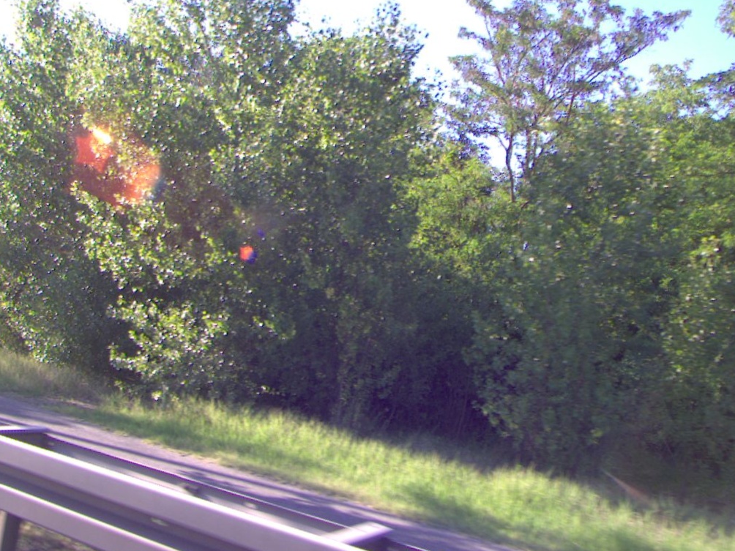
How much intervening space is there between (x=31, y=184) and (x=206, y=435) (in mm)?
8818

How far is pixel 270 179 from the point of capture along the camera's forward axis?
1005 centimetres

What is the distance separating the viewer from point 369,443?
9560mm

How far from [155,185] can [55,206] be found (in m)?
5.92

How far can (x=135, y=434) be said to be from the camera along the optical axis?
8.10 metres

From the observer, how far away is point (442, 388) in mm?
14197

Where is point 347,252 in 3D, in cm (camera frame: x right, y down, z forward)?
(-31, -33, 1099)

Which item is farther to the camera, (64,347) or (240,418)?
(64,347)

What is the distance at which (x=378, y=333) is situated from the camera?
10.8 metres

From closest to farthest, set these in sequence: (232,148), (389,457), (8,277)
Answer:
(389,457)
(232,148)
(8,277)

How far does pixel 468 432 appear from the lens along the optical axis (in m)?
16.2

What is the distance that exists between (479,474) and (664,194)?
14.3 feet

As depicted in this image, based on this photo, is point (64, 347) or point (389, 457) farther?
point (64, 347)

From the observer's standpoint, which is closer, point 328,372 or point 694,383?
point 694,383

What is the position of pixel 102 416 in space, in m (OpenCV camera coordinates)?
(-3.40, 1.74, 9.08)

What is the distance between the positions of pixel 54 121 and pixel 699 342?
1104cm

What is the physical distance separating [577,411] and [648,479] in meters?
5.54

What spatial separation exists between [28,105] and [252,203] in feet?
17.4

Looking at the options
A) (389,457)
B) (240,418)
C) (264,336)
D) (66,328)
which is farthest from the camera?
(66,328)

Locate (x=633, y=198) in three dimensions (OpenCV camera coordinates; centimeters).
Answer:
(359, -99, 994)

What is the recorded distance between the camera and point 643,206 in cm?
890

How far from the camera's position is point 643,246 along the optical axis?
9.09 metres

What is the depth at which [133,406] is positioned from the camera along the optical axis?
10169mm
